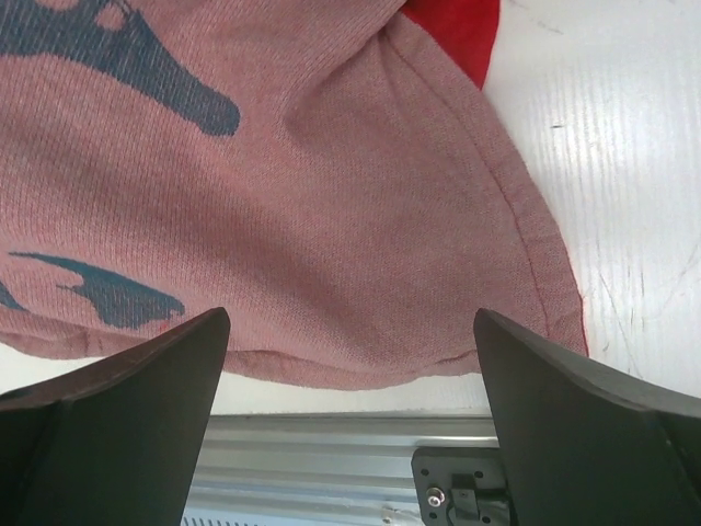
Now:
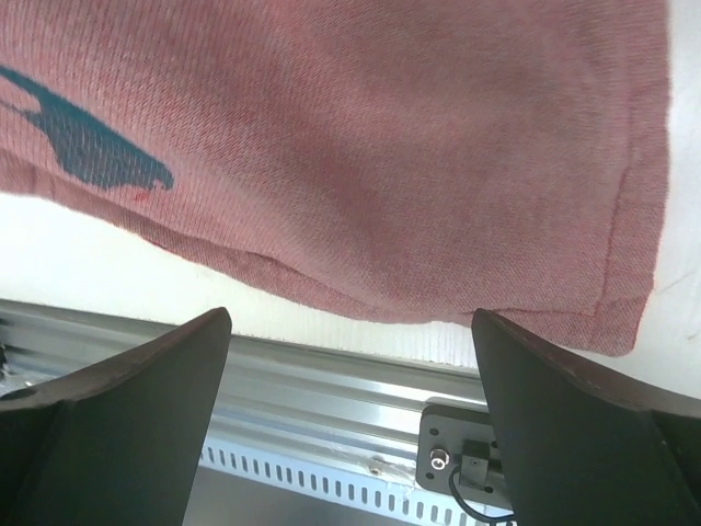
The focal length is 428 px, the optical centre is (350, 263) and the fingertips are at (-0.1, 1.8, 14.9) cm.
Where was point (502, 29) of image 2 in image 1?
[374, 161]
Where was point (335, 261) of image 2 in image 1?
[316, 345]
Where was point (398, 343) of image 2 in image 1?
[390, 402]
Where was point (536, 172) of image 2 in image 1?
[449, 239]
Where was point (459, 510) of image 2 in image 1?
out of view
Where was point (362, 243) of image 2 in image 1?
[333, 327]
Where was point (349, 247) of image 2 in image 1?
[323, 332]
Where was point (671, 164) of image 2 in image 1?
[549, 205]
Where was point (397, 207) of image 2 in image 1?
[354, 293]
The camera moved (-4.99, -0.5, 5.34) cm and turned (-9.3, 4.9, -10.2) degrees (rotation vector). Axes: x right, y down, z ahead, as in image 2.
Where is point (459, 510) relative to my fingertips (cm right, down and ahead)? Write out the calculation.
Match in image 1: out of view, so can't triangulate
Depth by eye ≈ 31.4 cm
Right of the camera ≈ 8.1 cm
Down from the camera ≈ 18.4 cm
From the fingertips = (right, down, depth) - fingertips = (8.1, 18.4, 31.4) - (-0.1, 1.8, 14.9) = (8.2, 16.6, 16.5) cm
Between the fingers? no
